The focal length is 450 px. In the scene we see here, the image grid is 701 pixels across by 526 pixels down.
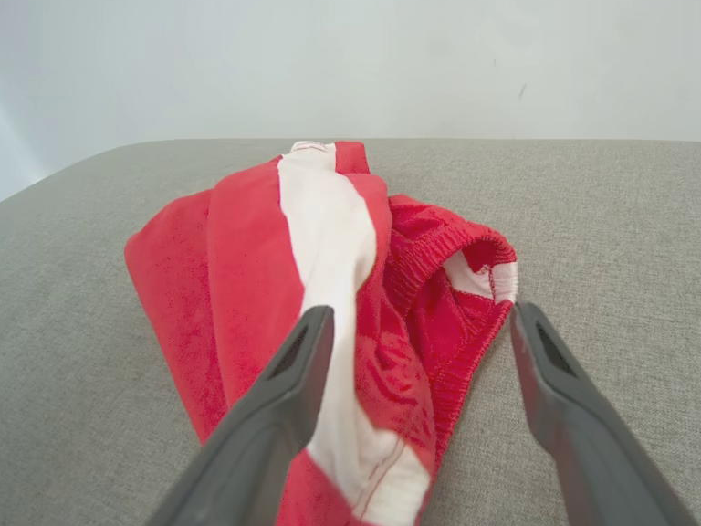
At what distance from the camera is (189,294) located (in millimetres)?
224

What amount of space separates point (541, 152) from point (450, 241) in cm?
22.0

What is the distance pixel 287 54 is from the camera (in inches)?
26.95

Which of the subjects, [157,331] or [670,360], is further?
[157,331]

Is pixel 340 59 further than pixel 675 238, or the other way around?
pixel 340 59

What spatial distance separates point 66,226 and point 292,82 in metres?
0.392

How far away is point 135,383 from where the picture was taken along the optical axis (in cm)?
24.8

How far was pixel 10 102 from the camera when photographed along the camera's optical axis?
1.078 metres

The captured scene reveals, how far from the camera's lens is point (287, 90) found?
71.8cm

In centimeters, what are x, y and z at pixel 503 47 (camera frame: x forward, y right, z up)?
(52.8, 18.1, 25.6)

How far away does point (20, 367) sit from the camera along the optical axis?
28.8 centimetres

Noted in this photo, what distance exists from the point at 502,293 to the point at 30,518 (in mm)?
228

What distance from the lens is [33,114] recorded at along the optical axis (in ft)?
3.479

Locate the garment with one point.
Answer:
(265, 261)

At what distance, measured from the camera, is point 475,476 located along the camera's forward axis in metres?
0.154

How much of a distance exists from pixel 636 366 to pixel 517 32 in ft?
1.540

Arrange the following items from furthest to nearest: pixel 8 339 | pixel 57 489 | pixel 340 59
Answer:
pixel 340 59, pixel 8 339, pixel 57 489

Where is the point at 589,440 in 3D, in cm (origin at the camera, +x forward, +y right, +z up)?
(6.5, 3.9, -2.9)
